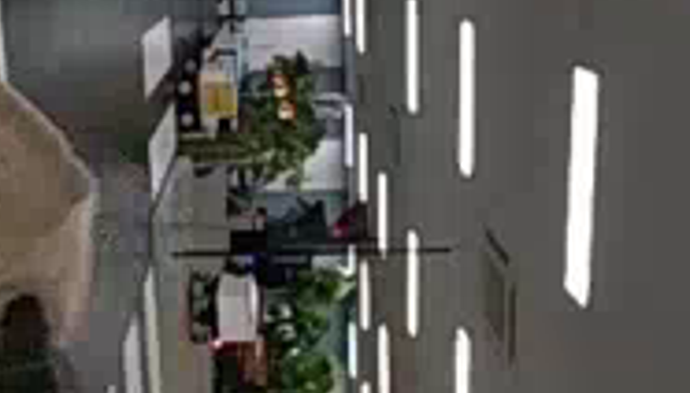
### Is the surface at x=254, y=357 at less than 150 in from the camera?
no

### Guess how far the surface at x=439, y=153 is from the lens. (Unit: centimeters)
738.2

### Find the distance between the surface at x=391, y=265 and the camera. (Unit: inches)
305.0

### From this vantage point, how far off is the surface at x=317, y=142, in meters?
7.544

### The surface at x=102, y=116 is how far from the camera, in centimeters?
484.1

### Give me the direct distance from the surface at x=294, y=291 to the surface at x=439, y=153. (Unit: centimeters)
191.4

